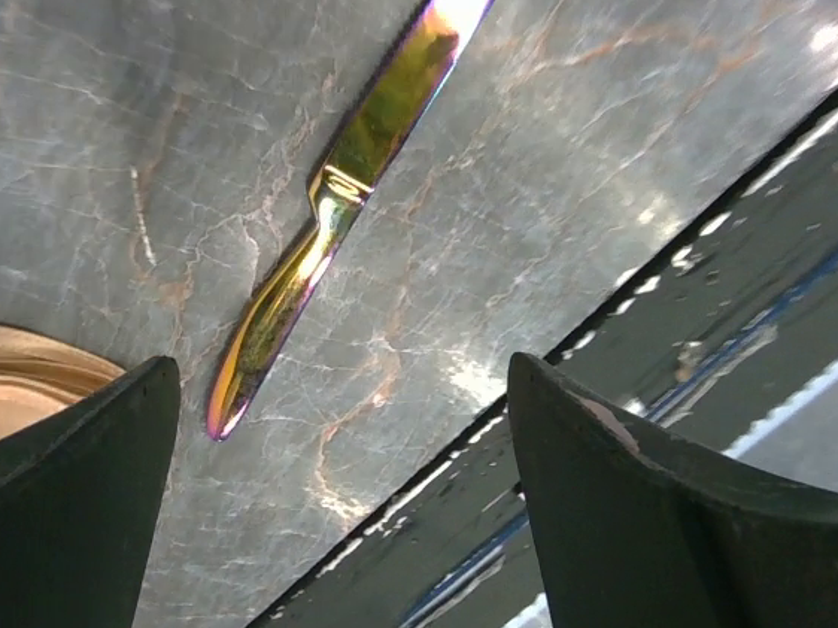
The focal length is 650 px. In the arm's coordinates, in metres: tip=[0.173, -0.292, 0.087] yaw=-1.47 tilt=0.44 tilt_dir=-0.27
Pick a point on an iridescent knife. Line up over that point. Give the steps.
Iridescent knife: at (415, 70)
Where the gripper would land: (301, 234)
Error right in the picture ≈ 0.036 m
Error up in the picture ≈ 0.053 m
Picture right, in the arm's axes = (cos(yaw), sin(yaw)) = (cos(-1.47), sin(-1.47)) = (0.101, -0.995)
Picture up, in the arm's axes = (-sin(yaw), cos(yaw)) = (0.995, 0.101)
Move = error right · picture right + error up · picture up = 0.036 · (0.101, -0.995) + 0.053 · (0.995, 0.101) = (0.056, -0.030) m
Target = tip + move = (0.173, -0.292) + (0.056, -0.030) = (0.229, -0.322) m
Length of the move = √(0.056² + (-0.030)²) = 0.064 m
Lined up before moving (within 0.02 m)? 0.064 ≥ 0.02, so no
